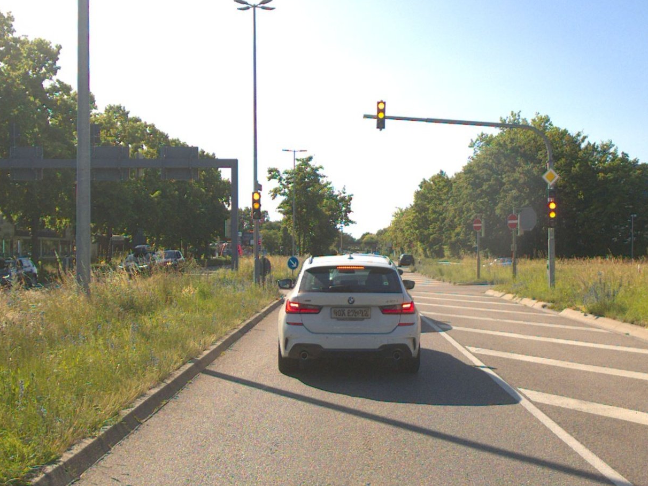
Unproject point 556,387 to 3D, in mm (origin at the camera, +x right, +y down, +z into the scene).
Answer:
(2708, 1606, 9936)

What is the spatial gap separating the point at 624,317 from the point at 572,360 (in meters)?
6.14

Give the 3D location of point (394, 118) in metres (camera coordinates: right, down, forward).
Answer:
(2.24, -3.74, 27.33)

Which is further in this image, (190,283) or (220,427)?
(190,283)

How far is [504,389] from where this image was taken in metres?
9.68

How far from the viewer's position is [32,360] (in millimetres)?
9402

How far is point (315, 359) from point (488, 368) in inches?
95.5

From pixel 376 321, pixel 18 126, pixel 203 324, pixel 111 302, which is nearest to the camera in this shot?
pixel 376 321

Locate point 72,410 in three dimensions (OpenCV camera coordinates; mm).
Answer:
(-2037, 1298, 7079)

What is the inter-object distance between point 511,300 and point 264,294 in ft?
31.3

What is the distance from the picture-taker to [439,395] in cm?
991

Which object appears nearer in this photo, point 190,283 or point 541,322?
point 541,322

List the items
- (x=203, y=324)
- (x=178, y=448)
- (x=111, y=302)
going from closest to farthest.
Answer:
(x=178, y=448)
(x=203, y=324)
(x=111, y=302)

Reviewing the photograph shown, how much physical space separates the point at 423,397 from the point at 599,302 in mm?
12480

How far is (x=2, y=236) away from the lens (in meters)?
80.7

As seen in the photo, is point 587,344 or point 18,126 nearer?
point 587,344

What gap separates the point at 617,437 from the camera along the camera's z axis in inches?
281

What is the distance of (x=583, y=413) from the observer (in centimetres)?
836

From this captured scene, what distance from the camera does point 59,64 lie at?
6480 cm

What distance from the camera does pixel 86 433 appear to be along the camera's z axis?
270 inches

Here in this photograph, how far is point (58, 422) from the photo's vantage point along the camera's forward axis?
22.1ft

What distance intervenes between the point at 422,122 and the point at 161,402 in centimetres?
2000

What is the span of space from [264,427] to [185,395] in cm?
197
